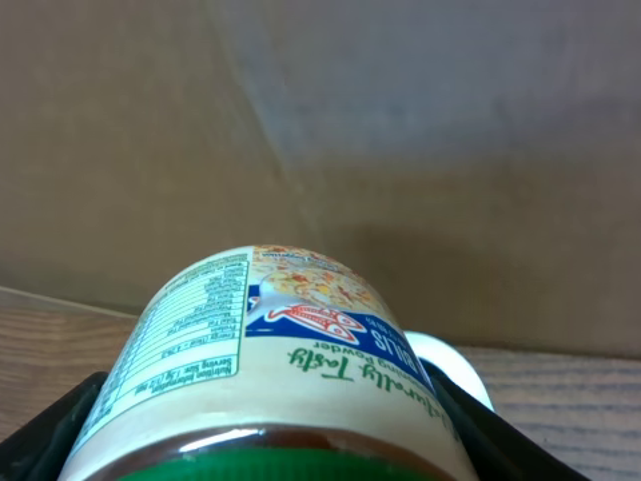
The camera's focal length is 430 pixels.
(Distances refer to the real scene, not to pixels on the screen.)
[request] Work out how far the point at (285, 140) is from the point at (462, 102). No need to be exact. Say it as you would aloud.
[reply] Six centimetres
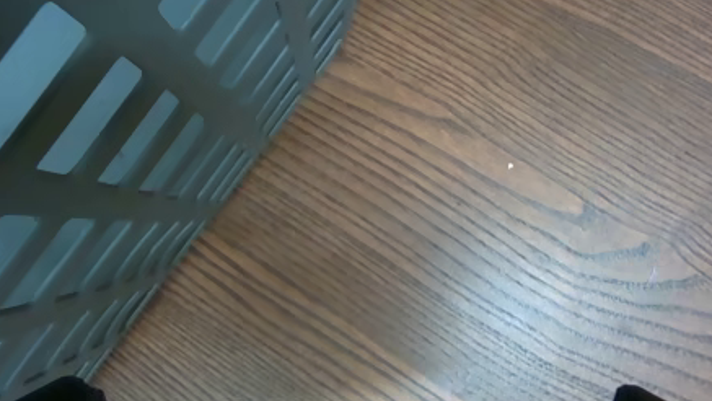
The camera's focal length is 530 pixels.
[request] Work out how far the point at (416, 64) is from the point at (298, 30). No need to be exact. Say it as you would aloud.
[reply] Ten centimetres
